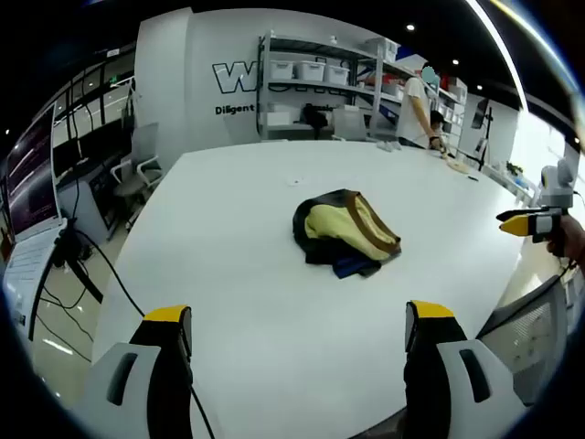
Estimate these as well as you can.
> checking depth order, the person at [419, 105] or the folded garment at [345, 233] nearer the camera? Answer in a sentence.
The folded garment is in front.
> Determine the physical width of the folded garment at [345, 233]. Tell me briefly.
Around 17.4 centimeters across.
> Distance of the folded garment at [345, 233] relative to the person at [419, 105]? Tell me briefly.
Around 159.5 centimeters, point to point.
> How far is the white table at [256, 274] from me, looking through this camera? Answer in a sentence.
That's 29.4 centimeters.
